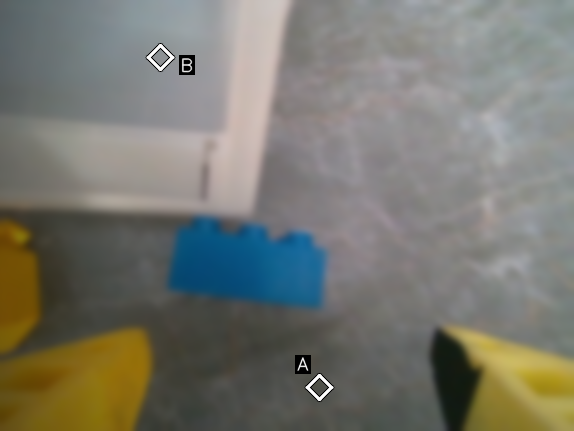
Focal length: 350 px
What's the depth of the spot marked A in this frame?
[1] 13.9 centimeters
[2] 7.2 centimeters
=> 1
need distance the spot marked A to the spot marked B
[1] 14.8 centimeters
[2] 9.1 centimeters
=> 1
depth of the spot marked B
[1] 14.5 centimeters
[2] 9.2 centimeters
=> 1
